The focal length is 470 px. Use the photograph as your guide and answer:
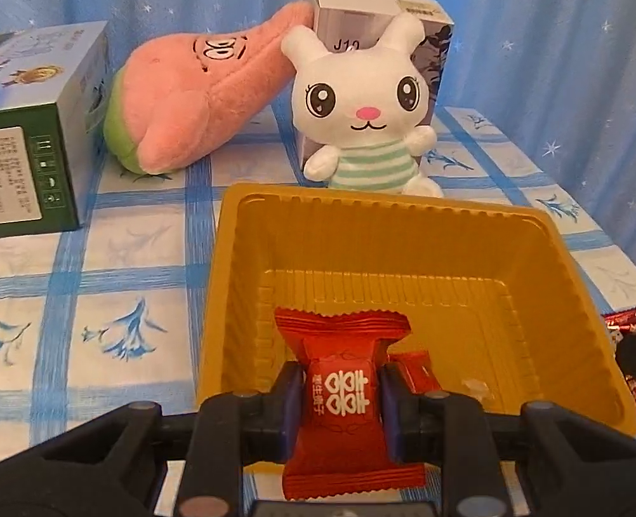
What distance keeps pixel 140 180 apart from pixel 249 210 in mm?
180

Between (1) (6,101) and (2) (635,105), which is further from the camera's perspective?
(2) (635,105)

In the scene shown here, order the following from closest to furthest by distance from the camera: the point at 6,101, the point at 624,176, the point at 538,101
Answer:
1. the point at 6,101
2. the point at 538,101
3. the point at 624,176

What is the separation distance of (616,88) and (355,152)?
53.5 cm

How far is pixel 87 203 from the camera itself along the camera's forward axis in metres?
0.42

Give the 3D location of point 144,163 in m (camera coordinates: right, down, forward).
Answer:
(-0.151, -0.082, 0.386)

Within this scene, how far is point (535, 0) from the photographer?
1.880ft

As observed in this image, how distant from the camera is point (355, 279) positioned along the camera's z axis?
1.260 ft

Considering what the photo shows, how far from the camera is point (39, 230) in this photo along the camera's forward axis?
380 millimetres

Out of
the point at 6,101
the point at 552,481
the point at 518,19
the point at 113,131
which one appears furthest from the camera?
the point at 518,19

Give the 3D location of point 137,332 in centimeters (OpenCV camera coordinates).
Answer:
(-13.2, 5.4, 32.6)

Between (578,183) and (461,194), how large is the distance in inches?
15.50

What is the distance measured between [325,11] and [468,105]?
15.43 inches

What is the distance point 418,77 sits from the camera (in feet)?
1.26

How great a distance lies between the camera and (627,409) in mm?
247

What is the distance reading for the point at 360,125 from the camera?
0.38 m

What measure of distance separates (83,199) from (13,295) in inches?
4.62

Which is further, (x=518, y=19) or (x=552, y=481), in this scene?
(x=518, y=19)

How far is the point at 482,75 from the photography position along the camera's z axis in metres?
0.67

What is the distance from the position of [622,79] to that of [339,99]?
1.793 feet

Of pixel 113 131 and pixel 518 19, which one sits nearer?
pixel 113 131

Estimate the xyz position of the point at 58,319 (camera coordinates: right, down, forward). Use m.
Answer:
(-0.199, 0.046, 0.322)

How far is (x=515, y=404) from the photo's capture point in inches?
12.40
